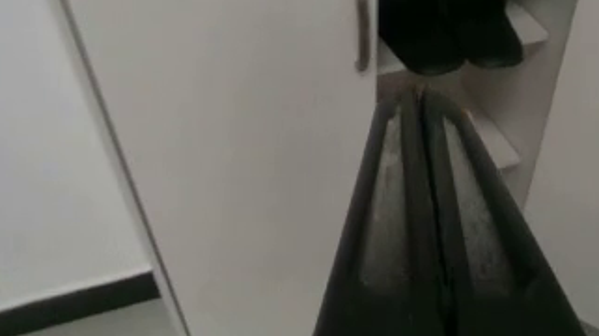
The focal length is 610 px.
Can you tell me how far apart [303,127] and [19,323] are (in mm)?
774

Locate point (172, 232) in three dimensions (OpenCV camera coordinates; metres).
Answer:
(-0.132, 0.068, 0.676)

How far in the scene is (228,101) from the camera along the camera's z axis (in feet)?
1.91

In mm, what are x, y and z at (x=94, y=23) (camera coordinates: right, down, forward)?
(-158, -113, 493)

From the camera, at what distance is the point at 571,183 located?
790mm

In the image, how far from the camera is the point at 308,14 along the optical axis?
0.54 metres

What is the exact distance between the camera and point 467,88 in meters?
1.00

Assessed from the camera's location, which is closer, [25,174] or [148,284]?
[25,174]

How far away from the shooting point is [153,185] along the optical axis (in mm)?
623

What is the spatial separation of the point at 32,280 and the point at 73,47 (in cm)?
72.2

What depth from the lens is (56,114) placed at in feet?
2.94

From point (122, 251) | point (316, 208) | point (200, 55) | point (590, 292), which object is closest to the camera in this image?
point (200, 55)

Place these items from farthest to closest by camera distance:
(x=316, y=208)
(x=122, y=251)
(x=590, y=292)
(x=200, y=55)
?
(x=122, y=251) → (x=590, y=292) → (x=316, y=208) → (x=200, y=55)

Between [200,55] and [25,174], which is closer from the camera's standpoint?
[200,55]

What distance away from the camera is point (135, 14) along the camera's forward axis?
1.632ft

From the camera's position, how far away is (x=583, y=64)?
672 mm

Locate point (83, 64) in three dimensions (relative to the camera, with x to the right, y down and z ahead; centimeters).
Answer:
(-17.0, -8.3, 50.5)

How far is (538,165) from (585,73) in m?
0.16

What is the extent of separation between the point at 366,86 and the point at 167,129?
0.20m

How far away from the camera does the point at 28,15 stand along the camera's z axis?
789 mm

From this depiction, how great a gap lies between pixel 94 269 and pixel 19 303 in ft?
0.45

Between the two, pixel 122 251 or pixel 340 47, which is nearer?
pixel 340 47

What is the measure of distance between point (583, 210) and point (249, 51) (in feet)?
1.74
